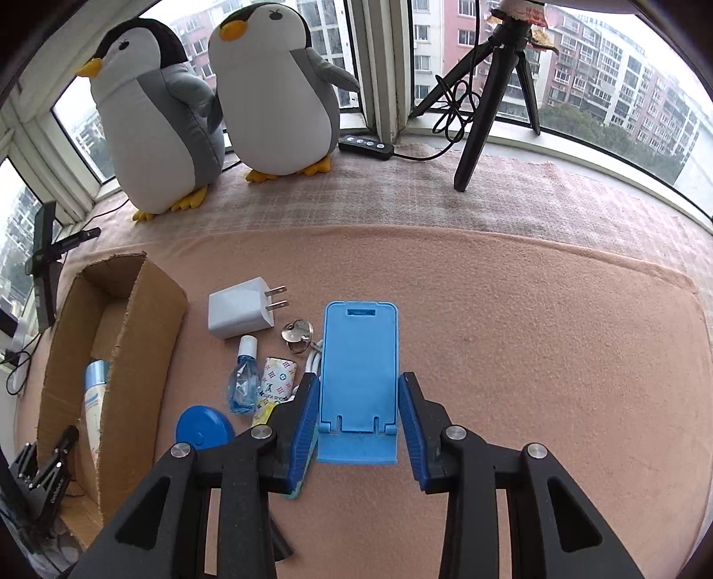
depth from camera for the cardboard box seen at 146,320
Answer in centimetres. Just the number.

15.5

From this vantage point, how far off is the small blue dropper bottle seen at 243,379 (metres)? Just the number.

0.164

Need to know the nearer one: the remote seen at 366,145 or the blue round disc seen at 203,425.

blue round disc

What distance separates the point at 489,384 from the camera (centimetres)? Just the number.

15.4

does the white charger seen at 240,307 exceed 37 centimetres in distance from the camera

No.

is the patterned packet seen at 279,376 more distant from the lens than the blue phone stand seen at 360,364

Yes.

